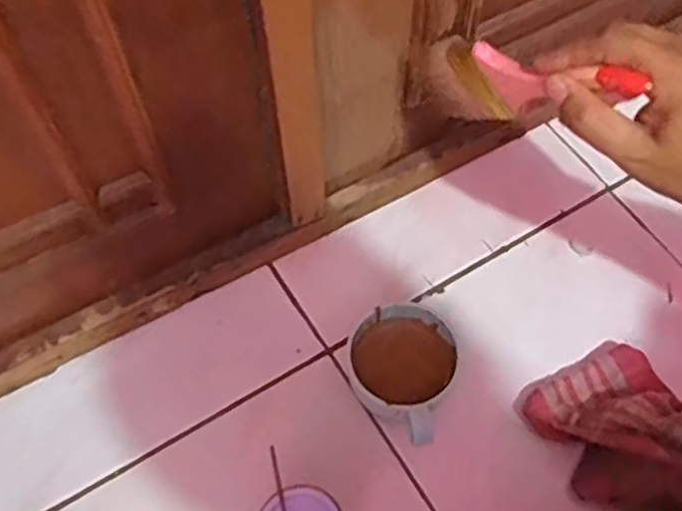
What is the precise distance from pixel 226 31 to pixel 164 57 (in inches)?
1.51

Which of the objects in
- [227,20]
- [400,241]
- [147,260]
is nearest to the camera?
[227,20]

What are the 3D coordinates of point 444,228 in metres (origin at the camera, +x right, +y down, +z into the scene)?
(0.090, -0.023, 0.610)

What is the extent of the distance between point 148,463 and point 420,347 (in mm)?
209

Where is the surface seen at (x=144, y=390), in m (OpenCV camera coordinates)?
(-0.145, 0.100, 0.538)

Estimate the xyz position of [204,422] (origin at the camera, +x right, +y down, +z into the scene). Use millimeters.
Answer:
(-99, 122, 525)

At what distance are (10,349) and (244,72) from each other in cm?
26.4

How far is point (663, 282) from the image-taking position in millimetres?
583

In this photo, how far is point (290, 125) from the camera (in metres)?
0.49

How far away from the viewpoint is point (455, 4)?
0.49 metres

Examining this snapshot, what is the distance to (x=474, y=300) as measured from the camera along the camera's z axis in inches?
22.81

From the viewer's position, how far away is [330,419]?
0.53m

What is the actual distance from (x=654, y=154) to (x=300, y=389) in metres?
0.31

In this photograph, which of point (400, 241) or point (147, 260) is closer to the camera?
point (147, 260)

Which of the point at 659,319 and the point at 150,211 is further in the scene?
the point at 659,319

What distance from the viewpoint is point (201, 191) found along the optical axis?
49.8cm

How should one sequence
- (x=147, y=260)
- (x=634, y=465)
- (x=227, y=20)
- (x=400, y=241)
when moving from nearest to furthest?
(x=227, y=20) < (x=634, y=465) < (x=147, y=260) < (x=400, y=241)

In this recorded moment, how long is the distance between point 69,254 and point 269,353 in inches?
6.38

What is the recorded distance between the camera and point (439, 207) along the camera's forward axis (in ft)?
2.03

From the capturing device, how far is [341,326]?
56.8 centimetres

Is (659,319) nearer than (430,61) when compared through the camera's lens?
No

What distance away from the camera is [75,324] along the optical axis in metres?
0.53

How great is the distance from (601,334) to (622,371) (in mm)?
45
